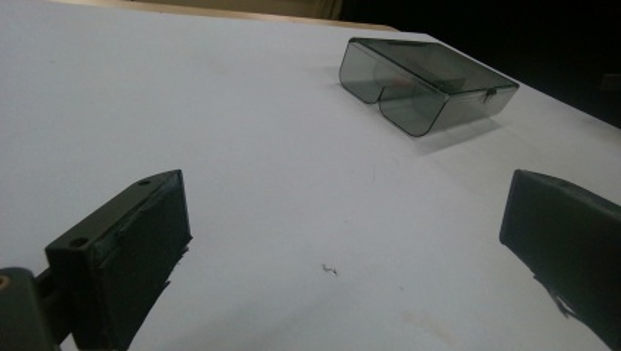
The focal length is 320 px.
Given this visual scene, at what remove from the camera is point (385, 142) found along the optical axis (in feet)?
0.914

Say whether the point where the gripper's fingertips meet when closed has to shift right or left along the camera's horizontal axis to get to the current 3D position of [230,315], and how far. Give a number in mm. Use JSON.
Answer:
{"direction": "left", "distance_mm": 42}

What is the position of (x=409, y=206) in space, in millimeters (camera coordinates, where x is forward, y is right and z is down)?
(217, 67, 21)

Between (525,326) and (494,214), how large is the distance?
9.3 centimetres

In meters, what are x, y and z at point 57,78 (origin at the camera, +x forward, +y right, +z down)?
(0.218, -0.175, -0.067)

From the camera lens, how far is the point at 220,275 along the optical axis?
0.140m

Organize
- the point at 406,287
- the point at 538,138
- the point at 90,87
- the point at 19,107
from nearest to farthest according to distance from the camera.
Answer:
1. the point at 406,287
2. the point at 19,107
3. the point at 90,87
4. the point at 538,138

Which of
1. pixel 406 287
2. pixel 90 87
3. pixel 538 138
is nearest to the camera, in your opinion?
pixel 406 287

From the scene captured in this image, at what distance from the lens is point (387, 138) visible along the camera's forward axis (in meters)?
0.286

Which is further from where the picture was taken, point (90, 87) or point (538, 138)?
point (538, 138)

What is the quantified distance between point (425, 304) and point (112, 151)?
7.43 inches

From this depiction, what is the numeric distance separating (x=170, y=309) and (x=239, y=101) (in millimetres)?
180

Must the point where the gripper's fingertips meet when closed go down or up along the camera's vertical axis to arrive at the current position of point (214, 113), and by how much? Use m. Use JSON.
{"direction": "up", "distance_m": 0.049}

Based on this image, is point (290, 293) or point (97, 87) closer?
point (290, 293)

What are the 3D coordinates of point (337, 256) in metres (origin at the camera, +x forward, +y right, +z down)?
(0.167, 0.014, 0.043)

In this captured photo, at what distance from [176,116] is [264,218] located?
0.352 ft

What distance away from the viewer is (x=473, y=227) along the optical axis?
0.220 meters

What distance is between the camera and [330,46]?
454 millimetres

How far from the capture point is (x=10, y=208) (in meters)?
0.137

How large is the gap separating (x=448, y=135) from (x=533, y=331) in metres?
0.207

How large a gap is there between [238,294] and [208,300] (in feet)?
0.040

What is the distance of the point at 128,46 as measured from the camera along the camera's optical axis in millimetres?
284

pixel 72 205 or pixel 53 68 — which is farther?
pixel 53 68

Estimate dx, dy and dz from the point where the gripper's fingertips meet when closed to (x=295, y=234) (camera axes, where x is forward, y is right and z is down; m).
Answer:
(0.059, -0.018, 0.030)

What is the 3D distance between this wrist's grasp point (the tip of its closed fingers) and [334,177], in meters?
0.108

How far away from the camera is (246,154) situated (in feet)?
0.697

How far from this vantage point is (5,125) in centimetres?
17.2
